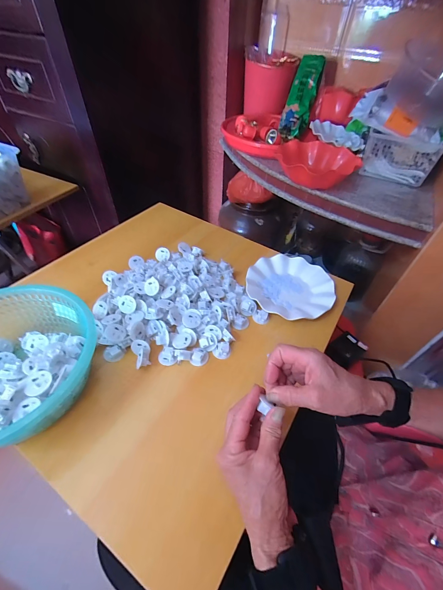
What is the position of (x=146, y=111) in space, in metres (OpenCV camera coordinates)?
(-0.286, -0.702, 1.021)

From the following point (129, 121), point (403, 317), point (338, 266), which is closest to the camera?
point (403, 317)

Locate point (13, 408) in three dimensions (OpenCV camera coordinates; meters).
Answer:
(-0.257, 0.141, 0.331)

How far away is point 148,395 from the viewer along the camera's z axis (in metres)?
0.397

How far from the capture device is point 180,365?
43.9cm

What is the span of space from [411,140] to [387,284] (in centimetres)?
46.0

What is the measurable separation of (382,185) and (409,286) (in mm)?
314

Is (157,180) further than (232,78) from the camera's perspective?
Yes

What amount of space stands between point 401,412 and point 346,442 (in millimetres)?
147

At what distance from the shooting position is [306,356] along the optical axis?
0.305m

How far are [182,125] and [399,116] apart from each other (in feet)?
2.521

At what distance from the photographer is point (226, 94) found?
1.041 meters

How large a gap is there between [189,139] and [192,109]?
113 millimetres

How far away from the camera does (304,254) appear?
132.5 cm

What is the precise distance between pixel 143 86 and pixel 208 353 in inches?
40.44

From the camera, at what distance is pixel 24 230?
3.992 feet

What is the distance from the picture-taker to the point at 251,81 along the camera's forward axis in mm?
1013

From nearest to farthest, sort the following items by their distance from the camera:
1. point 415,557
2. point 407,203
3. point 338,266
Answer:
point 415,557 → point 407,203 → point 338,266

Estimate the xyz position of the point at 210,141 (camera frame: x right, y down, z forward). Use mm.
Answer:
(-47, -659, 1137)

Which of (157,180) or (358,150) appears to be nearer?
(358,150)

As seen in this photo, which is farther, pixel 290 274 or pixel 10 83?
pixel 10 83

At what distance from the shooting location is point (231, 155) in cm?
100.6

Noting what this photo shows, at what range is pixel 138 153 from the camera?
117.1 cm
